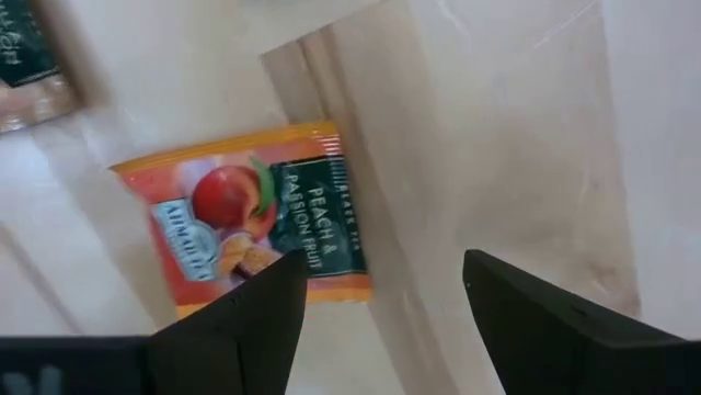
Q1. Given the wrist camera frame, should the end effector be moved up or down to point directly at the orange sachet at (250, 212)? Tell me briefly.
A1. Up, in its own frame.

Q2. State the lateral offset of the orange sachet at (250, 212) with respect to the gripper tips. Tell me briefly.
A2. About 1.7in left.

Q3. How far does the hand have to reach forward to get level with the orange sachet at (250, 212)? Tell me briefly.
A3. About 0.4in along the axis.

